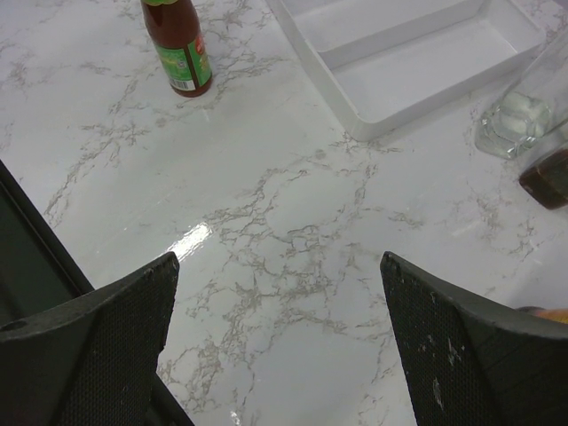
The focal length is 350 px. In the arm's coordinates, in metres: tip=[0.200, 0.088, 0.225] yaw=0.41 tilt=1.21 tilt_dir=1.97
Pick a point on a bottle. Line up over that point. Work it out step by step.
Bottle: at (172, 21)
Spot straight below the gripper: (274, 306)
Gap right in the picture ≈ -0.098 m
Gap up in the picture ≈ 0.251 m
Picture right, in the arm's axes = (cos(yaw), sin(yaw)) = (cos(0.41), sin(0.41)) = (0.917, 0.399)
Picture up, in the arm's axes = (-sin(yaw), cos(yaw)) = (-0.399, 0.917)
Move = gap right × picture right + gap up × picture up = -0.098 × (0.917, 0.399) + 0.251 × (-0.399, 0.917) = (-0.190, 0.191) m
Goal = tip + move = (0.200, 0.088) + (-0.190, 0.191) = (0.010, 0.279) m
Length of the move = √((-0.190)² + 0.191²) = 0.269 m
Already lined up (within 0.02 m)? 0.269 ≥ 0.02, so no
